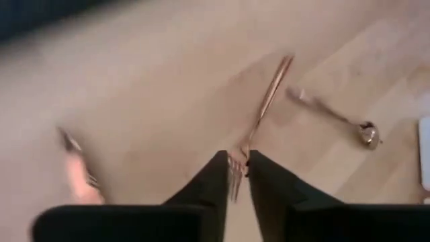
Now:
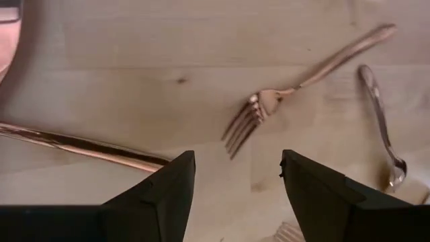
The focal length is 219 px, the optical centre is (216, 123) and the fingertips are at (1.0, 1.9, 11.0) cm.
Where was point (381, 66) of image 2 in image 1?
[301, 79]
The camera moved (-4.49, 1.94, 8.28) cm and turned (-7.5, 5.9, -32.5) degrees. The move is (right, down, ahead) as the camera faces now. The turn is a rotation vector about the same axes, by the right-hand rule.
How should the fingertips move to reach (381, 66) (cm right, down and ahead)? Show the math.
Match in image 1: (301, 79)
Lens distortion: small
Without the rotation = (301, 79) rotated by (7.5, -5.9, 32.5) degrees = (296, 98)
Shift in x = 296 - 381 = -85 px
Pixels from centre = 296 - 216 = 80 px
Depth = (focal length * move right - pixels from centre * move ahead) / shift = (219 * (-4.49) - 80 * 8.28) / (-85) = (-983.31 - 662.4) / (-85) = -1645.71 / (-85) = 19.4 cm
Right of the camera: about 14.8 cm
Down from the camera: about -5.1 cm
Offset = (right, down, depth) - fingertips = (14.8, -5.1, 19.4) - (1.0, 1.9, 11.0) = (13.8, -7.0, 8.4) cm
If I closed now, would that point be between the fingertips? no
